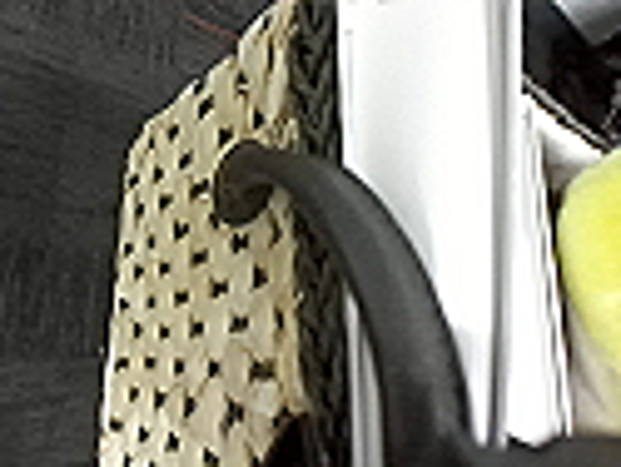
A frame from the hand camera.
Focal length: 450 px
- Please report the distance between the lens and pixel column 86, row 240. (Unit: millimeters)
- About 640 mm.
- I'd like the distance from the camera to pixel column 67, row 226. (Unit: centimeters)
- About 62.3 cm from the camera.
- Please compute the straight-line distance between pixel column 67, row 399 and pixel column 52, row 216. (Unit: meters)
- About 0.260 m apart.
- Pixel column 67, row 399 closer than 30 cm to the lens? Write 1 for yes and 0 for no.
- 0
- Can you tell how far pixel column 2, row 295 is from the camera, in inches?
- Its depth is about 22.2 in.
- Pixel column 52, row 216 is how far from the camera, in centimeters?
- Depth: 61.1 cm.
